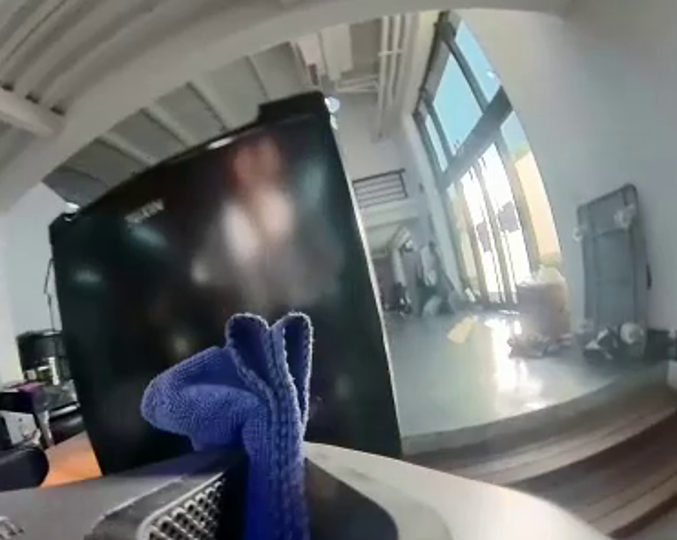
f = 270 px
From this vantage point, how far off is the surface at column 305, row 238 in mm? 242 mm.
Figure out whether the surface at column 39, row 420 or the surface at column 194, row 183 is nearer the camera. The surface at column 194, row 183.
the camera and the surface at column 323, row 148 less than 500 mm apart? Yes.
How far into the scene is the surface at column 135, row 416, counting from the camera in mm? 239 mm.
